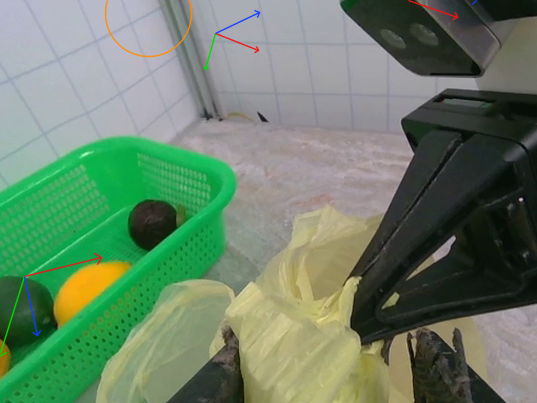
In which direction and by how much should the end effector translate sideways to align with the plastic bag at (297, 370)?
0.8cm to the left.
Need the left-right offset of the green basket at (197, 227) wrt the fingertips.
12.8cm to the left.
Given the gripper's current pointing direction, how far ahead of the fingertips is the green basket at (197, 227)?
27.8cm.
